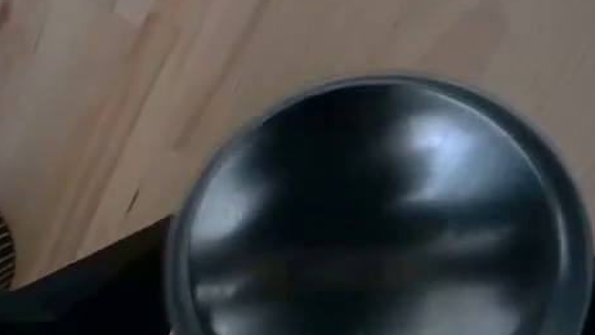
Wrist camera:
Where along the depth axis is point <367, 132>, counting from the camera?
6.9 cm

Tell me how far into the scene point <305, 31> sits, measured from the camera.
15.4 cm

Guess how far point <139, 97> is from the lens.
30.1 cm

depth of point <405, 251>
7.0 cm

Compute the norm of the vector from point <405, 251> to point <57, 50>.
30.7 cm

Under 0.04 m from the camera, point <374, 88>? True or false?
false

